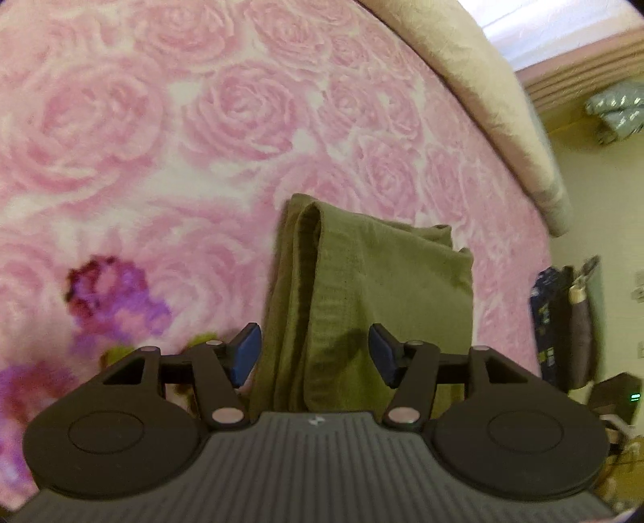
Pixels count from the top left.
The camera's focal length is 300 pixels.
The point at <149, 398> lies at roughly 6.4 cm from the camera.
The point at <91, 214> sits 12.3 cm from the camera.
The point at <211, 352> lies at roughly 9.6 cm from the camera.
